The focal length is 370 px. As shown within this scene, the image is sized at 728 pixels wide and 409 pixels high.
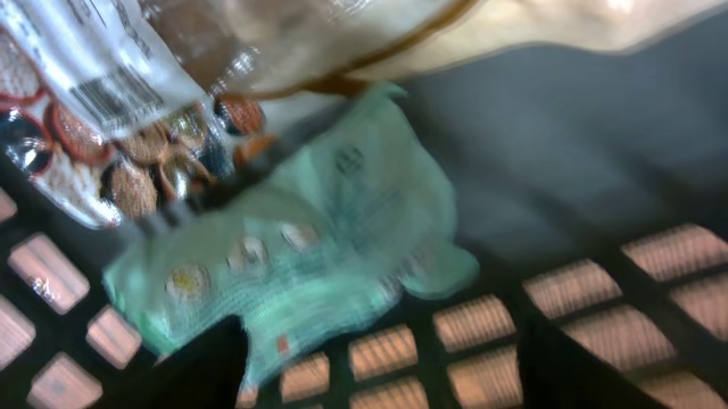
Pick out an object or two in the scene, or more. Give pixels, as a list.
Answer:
- green packet (297, 261)

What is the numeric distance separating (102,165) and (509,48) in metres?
0.14

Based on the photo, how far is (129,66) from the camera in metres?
0.10

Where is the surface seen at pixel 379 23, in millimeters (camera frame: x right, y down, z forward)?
(4, -49, 98)

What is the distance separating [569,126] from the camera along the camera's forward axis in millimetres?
130

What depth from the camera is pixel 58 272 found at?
13.0 cm

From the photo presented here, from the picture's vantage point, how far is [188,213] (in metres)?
0.14

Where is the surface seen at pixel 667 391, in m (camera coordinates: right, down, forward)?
(0.079, 0.048, 0.095)

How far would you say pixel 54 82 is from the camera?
10.4 cm

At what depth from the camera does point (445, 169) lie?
0.14 metres

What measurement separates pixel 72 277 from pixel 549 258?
0.18 metres

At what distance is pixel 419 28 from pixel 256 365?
0.13m

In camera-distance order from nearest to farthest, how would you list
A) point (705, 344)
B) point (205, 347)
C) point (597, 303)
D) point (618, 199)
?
point (205, 347)
point (705, 344)
point (597, 303)
point (618, 199)

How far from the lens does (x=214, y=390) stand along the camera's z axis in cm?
8.0

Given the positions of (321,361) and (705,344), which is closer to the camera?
(705,344)

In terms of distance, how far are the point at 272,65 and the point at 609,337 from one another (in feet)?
0.41

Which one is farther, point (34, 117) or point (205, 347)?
point (34, 117)

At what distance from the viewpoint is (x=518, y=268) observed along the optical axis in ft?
0.47
